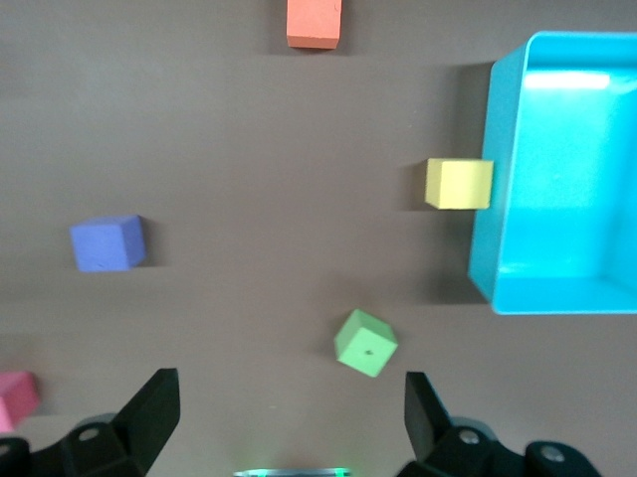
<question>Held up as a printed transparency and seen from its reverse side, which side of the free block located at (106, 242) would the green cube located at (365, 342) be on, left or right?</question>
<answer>left</answer>
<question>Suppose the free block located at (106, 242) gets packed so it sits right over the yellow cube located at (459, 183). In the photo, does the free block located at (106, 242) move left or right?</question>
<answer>right</answer>
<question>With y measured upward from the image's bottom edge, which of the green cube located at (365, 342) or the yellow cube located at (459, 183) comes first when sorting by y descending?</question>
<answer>the yellow cube</answer>
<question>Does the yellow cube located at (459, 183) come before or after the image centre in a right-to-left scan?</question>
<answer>before</answer>
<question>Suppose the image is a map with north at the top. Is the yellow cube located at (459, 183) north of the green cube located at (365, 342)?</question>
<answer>yes</answer>
